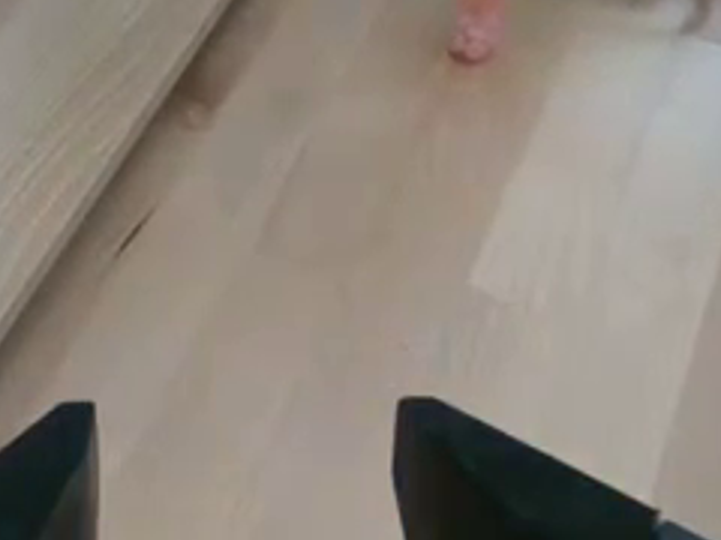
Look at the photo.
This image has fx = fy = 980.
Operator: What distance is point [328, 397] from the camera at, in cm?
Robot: Roughly 40.9 cm.
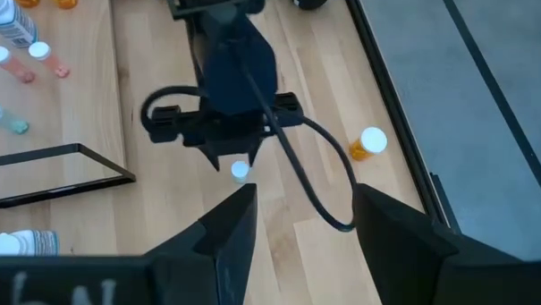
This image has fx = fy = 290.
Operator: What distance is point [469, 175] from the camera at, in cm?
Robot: Roughly 154.8 cm.
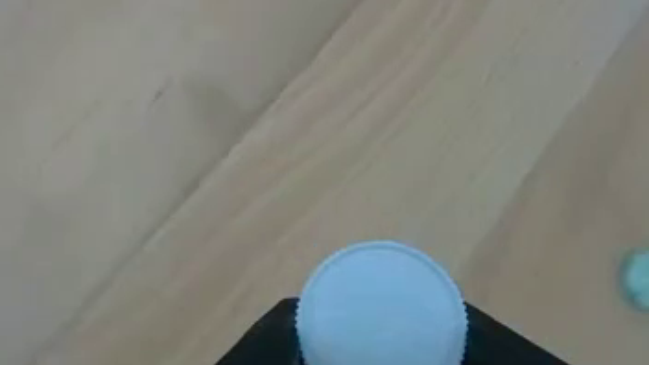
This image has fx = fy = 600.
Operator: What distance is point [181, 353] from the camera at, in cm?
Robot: Roughly 18.1 cm.
